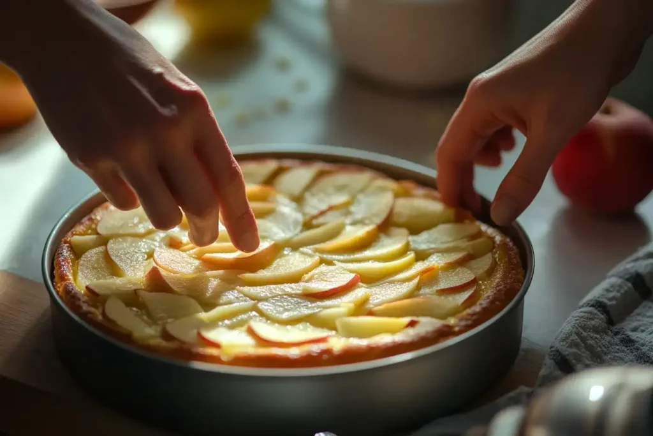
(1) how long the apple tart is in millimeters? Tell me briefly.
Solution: 255mm end to end.
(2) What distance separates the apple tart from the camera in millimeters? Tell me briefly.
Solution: Around 676mm.
